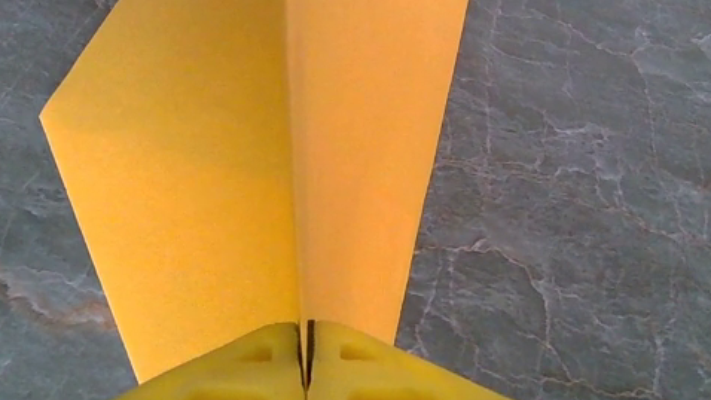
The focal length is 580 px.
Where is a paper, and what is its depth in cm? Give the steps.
Pixel: (243, 125)
Endpoints: (88, 48), (439, 125)
Span in pixels = sqrt((439 - 88)**2 + (125 - 48)**2) = 359 px
True span ~ 9.4 cm
Distance from the camera = focal length * true span / span in pixels = 580 * 9.4 / 359 = 15.2 cm
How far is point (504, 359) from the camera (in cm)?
12.0
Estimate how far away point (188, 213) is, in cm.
13.2
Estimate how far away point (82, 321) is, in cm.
11.7
